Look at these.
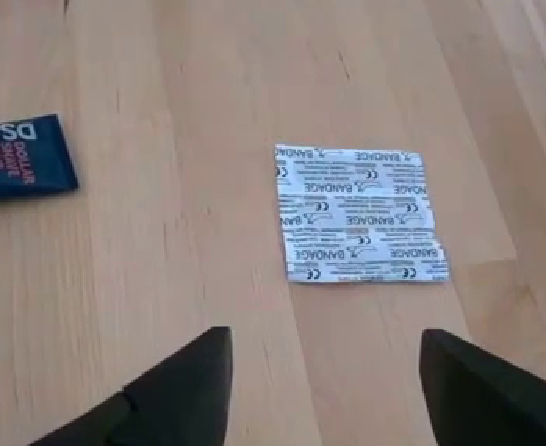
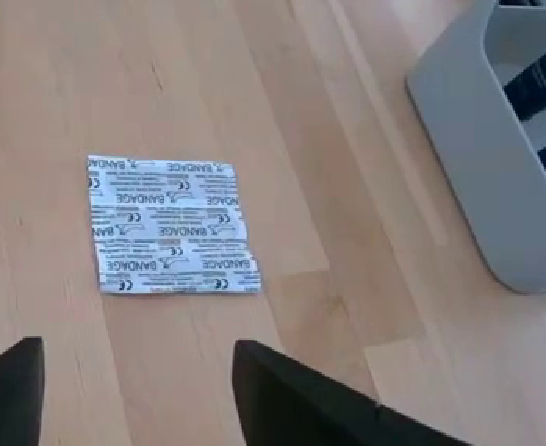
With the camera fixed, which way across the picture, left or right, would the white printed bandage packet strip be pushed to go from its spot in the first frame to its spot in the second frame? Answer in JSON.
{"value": "left"}

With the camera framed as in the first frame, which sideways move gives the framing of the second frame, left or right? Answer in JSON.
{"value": "right"}

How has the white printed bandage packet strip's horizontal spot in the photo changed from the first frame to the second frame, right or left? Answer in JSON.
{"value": "left"}

